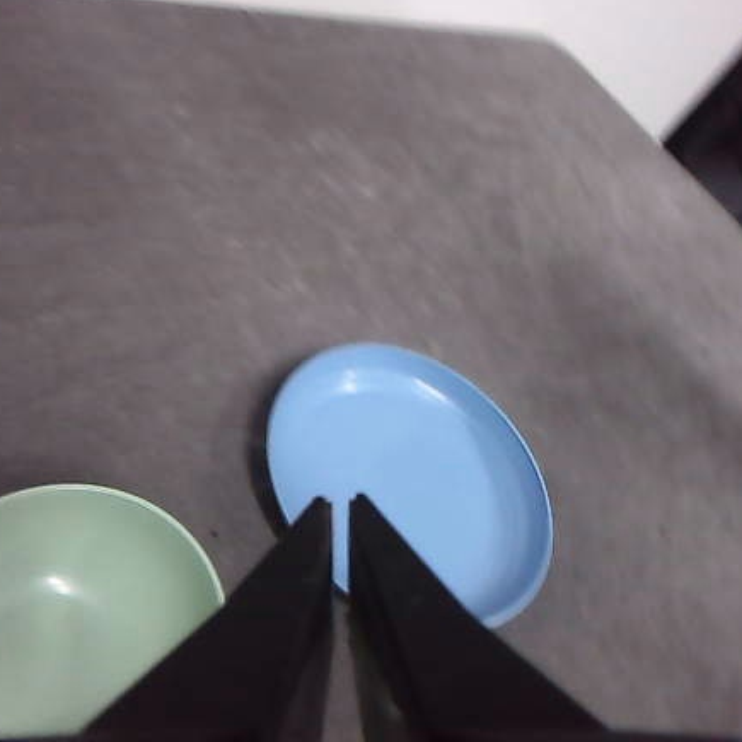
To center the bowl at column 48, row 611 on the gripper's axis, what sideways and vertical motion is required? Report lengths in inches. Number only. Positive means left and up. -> +5.6, -7.3
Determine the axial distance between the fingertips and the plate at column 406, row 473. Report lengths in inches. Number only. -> 13.5
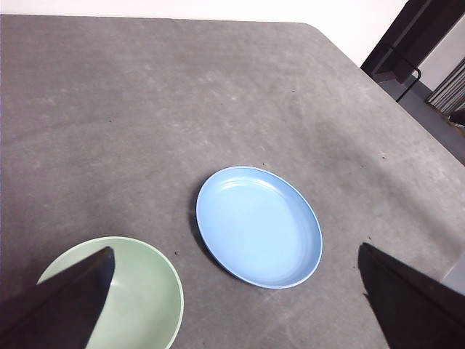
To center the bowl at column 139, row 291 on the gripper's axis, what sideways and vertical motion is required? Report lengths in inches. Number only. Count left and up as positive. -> +4.4, -7.1
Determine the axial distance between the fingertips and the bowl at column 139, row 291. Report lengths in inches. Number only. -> 7.6
